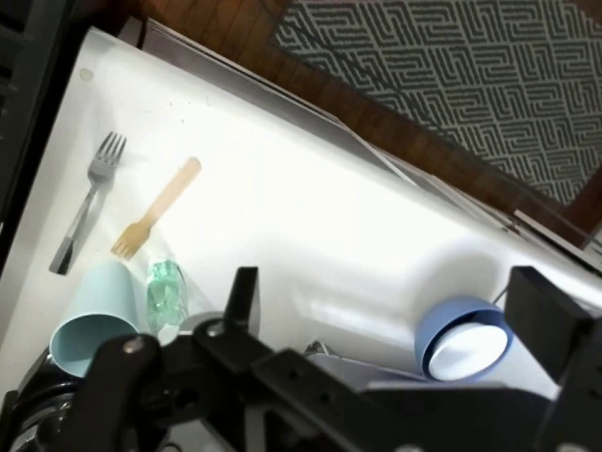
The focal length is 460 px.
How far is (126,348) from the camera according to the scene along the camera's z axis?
105 mm

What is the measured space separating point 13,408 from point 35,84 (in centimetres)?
40.8

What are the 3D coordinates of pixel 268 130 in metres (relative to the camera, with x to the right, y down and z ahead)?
(-0.039, -0.114, 0.551)

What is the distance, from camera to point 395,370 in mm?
735

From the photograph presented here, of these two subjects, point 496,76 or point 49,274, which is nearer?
point 49,274

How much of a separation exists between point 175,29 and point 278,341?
0.979 metres

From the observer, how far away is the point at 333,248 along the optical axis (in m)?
0.653

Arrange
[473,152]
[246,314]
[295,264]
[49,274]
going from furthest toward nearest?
[473,152]
[295,264]
[49,274]
[246,314]

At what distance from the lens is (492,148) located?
176.8cm

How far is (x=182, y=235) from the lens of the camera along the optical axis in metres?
0.580

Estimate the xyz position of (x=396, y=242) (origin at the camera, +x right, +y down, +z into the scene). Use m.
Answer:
(0.140, 0.025, 0.679)

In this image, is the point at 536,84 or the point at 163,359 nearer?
the point at 163,359

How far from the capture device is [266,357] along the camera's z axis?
98 millimetres

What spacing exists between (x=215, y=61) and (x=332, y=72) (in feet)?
1.520

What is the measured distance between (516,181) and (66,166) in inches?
70.26

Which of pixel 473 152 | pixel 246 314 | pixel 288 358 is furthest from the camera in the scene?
pixel 473 152

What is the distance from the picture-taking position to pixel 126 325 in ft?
1.824

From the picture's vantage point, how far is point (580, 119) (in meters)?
1.809

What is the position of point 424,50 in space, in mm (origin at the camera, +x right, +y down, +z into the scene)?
(400, -568, 1496)

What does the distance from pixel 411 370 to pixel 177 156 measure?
56.4 centimetres

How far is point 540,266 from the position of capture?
78.3 cm

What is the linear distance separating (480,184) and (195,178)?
5.066 ft
